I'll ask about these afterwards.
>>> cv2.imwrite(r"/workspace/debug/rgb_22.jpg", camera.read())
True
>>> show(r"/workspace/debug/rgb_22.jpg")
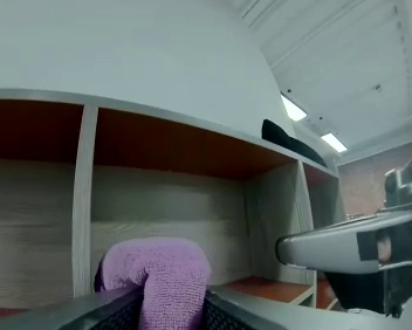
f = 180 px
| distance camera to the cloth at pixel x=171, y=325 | 7 centimeters |
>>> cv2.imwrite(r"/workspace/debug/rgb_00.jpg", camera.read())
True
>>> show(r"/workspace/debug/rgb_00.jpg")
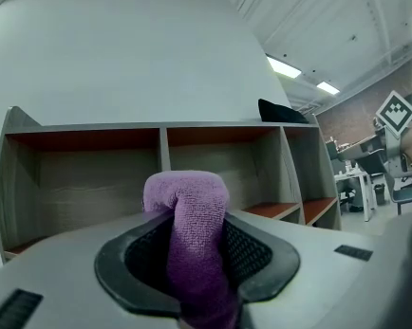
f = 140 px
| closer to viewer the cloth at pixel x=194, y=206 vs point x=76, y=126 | the cloth at pixel x=194, y=206 |
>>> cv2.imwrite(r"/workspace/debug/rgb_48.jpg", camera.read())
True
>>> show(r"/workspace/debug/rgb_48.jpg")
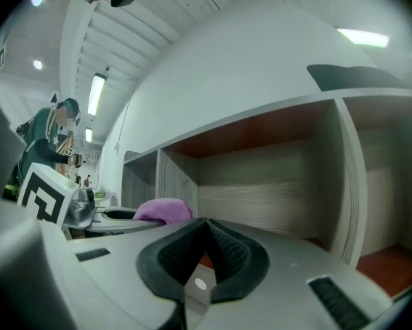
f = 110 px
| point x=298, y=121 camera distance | 12 centimeters |
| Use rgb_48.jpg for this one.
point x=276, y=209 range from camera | 20 centimeters |
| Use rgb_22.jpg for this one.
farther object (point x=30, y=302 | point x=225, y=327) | point x=30, y=302 |
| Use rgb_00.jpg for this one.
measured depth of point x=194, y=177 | 10 centimeters |
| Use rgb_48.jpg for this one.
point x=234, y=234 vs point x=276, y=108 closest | point x=234, y=234 |
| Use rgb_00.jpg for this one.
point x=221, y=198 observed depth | 9 centimeters |
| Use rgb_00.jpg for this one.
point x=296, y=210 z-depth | 34 centimeters |
